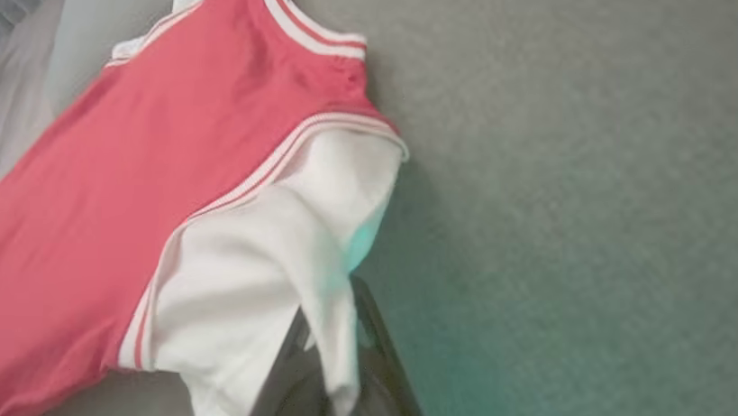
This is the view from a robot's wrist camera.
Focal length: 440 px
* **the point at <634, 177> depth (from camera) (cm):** 15.6
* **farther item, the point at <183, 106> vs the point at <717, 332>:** point at <183, 106>
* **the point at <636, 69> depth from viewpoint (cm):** 17.4
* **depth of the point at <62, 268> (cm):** 24.1
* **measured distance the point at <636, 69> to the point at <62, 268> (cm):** 29.5
